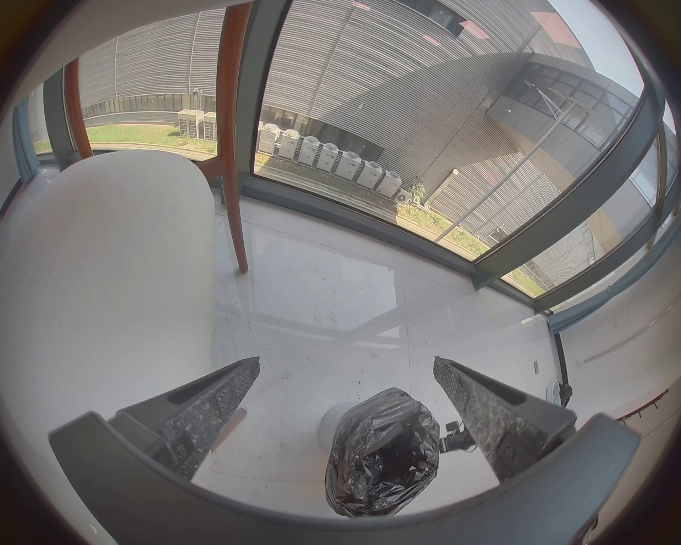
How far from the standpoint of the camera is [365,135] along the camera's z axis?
21.65 inches

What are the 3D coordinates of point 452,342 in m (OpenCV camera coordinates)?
(0.559, 0.343, 0.791)

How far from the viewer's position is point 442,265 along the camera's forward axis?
3.462ft

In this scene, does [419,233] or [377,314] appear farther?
[419,233]

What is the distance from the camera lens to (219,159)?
0.22 m

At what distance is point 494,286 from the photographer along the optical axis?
121.2 centimetres

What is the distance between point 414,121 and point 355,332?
754mm

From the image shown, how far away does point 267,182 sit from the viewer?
2.350 feet

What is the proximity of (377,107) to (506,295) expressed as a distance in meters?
1.80

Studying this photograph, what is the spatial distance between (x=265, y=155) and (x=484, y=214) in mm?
1042

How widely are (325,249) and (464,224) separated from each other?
72.6 cm

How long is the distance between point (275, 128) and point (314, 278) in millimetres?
563

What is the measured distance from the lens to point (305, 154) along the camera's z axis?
623mm

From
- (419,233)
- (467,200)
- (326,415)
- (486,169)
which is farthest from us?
(419,233)

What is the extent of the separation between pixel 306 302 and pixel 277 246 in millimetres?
237

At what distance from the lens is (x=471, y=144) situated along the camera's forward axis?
0.51 meters

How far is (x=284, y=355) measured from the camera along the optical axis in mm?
499

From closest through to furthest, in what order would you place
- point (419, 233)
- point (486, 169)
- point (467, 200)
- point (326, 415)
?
point (326, 415) < point (486, 169) < point (467, 200) < point (419, 233)

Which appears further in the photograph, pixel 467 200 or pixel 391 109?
pixel 467 200

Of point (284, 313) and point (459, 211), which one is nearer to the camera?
point (284, 313)

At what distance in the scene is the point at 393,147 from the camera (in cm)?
57.5

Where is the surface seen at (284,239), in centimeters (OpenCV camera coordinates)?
(-20.6, -13.0, 69.3)

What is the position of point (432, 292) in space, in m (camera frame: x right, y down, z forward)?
(0.489, 0.100, 0.902)
